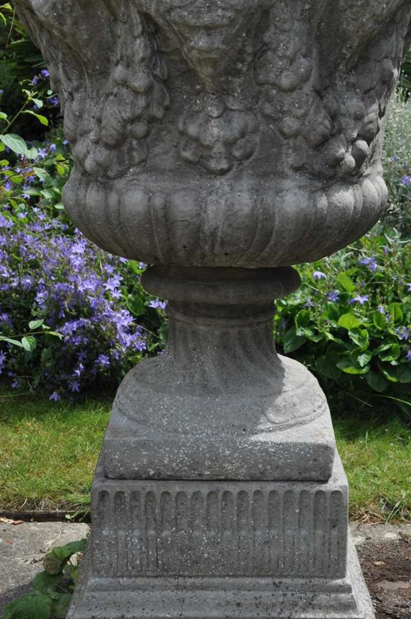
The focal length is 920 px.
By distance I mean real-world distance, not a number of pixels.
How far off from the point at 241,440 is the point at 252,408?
100 mm

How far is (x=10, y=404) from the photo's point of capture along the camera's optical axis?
12.5ft

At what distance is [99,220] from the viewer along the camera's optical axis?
2064mm

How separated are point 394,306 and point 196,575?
175 centimetres

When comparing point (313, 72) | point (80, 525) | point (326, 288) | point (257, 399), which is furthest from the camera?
point (326, 288)

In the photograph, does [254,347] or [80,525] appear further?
[80,525]

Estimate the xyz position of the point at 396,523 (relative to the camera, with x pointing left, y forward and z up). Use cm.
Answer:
(-60, 289, -67)

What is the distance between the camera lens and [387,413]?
3628 millimetres

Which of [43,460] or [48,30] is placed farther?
[43,460]

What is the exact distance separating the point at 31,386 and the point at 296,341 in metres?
1.14

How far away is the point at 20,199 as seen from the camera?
3644mm

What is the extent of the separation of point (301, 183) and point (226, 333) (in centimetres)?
49

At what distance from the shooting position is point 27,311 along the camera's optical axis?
4.01m

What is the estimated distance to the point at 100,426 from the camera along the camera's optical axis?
11.8 ft

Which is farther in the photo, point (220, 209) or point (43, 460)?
point (43, 460)

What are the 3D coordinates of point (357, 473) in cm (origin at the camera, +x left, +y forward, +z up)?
(-52, 316, -56)

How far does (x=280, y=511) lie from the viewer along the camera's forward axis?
7.08ft

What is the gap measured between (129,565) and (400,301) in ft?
6.81

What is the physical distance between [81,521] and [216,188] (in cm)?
142

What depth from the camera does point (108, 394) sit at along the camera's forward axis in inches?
154

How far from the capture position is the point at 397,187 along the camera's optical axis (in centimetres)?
496

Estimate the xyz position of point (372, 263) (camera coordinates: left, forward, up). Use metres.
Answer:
(-0.72, 3.95, 0.19)

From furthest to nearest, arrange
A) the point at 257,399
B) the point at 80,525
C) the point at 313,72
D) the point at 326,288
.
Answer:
the point at 326,288, the point at 80,525, the point at 257,399, the point at 313,72
